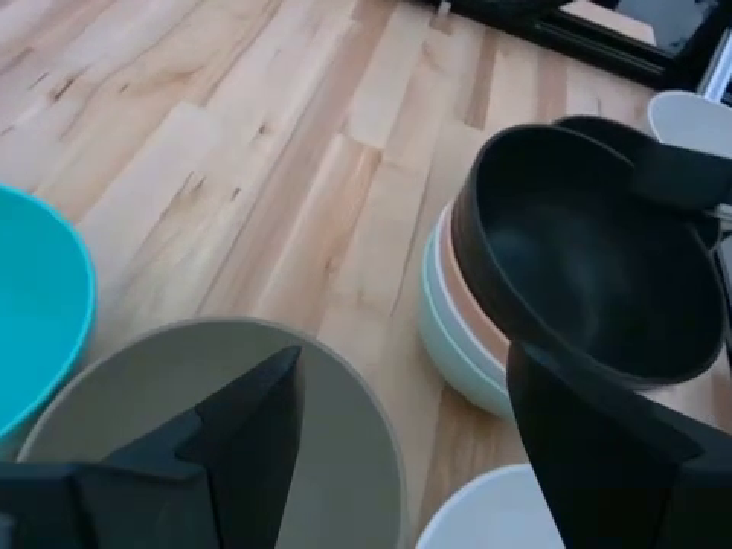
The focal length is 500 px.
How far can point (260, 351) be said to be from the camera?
240 millimetres

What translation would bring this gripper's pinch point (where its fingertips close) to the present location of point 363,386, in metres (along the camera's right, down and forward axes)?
(-0.010, 0.032, 0.119)

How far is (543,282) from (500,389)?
0.083 m

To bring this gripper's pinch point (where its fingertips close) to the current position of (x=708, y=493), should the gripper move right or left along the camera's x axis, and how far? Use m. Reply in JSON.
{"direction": "right", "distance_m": 0.028}

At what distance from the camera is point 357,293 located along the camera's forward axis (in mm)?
347

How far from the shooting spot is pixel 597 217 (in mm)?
299

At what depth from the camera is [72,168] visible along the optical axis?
1.139ft

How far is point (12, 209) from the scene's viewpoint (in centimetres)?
24.2

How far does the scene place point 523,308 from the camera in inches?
8.44

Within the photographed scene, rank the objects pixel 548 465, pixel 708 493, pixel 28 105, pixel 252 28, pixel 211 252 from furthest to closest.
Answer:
pixel 252 28, pixel 28 105, pixel 211 252, pixel 548 465, pixel 708 493

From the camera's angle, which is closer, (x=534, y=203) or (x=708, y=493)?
(x=708, y=493)

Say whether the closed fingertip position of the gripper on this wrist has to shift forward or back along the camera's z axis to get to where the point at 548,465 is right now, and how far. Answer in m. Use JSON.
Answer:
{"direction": "back", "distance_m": 0.022}

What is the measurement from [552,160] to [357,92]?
0.816ft

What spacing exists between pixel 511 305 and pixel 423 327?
73 millimetres

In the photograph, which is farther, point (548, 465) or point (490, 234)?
point (490, 234)

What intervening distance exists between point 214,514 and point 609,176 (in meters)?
0.292

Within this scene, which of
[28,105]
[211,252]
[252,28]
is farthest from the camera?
[252,28]

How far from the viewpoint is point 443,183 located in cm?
43.4

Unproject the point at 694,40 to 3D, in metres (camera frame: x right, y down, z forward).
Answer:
(0.400, -0.285, 0.605)

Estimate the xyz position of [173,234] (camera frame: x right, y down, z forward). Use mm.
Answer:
(-133, -28, 338)

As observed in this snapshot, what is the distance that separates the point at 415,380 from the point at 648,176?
17.8 centimetres

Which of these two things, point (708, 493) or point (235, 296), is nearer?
point (708, 493)

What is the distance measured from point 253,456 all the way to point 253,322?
0.168 meters

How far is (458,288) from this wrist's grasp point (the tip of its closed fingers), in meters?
0.140

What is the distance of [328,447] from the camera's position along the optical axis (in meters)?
0.241

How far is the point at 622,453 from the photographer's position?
67mm

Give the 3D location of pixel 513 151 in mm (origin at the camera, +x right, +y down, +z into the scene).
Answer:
(82, -68, 277)
